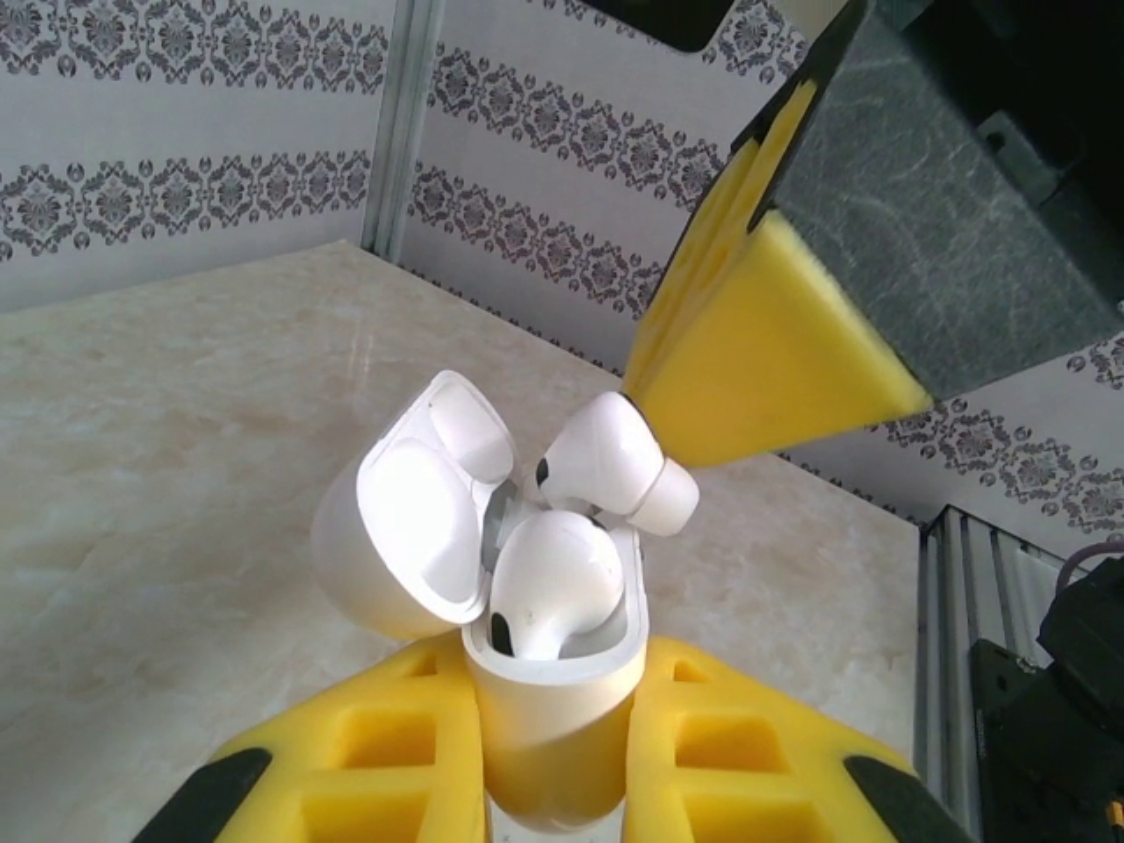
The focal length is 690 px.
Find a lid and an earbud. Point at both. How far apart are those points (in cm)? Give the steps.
Lid: pixel (399, 518), depth ≈ 7.7 cm
Earbud: pixel (559, 578), depth ≈ 7.6 cm
Gap across the image ≈ 1.9 cm
Depth gap = 7.7 - 7.6 = 0.1 cm
Distance = sqrt(gap across the image^2 + depth gap^2) = sqrt(1.9^2 + 0.1^2) = 1.9 cm
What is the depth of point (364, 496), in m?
0.072
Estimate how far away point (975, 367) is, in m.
0.095
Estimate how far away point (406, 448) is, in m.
0.087
